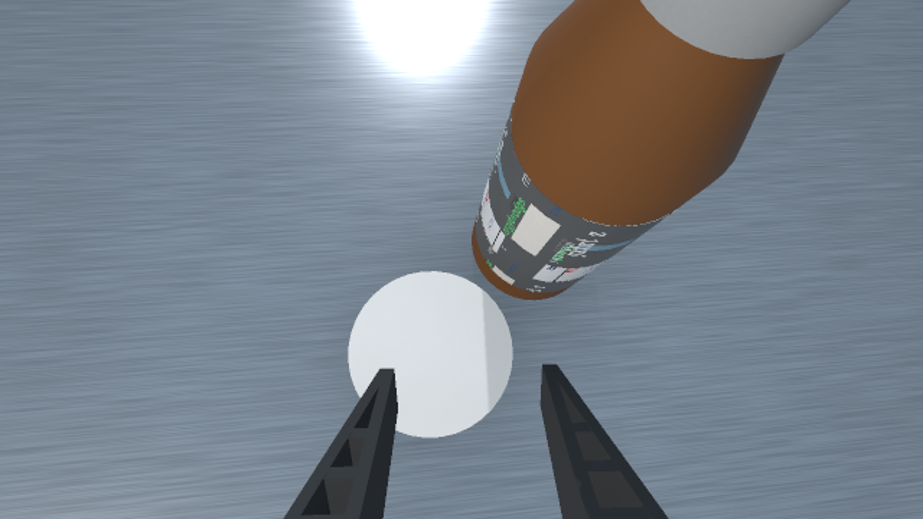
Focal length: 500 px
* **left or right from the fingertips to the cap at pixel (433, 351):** left
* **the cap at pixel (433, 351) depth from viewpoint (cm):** 15.8
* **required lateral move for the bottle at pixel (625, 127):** right
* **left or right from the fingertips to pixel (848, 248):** right
